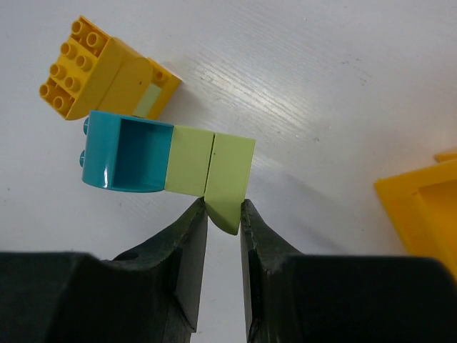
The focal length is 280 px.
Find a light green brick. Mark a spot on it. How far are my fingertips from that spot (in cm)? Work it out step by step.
Where the fingertips would meet: pixel (224, 205), depth ~ 14.9 cm
Light green brick: pixel (191, 142), depth ~ 13.1 cm
Forward = object depth - fingertip depth = 13.1 - 14.9 = -1.8 cm
Right of the fingertips ~ -1.5 cm
Down from the fingertips ~ -3.1 cm
Straight-line distance = sqrt(forward**2 + right**2 + down**2) = sqrt((-1.8)**2 + (-1.5)**2 + (-3.1)**2) = 3.9 cm
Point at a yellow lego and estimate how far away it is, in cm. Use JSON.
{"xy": [98, 74], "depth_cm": 18.5}
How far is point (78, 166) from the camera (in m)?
0.303
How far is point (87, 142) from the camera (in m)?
0.121
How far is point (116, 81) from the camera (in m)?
0.200
